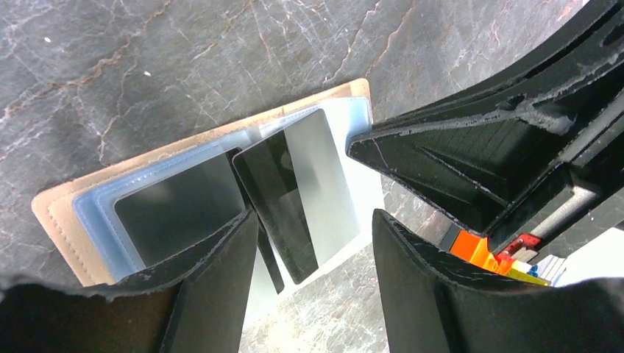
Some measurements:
Based on this wrist cam shot, is the beige backing left of where the TCP is now? Yes
I'd like the distance from the camera to the beige backing. 11.2cm
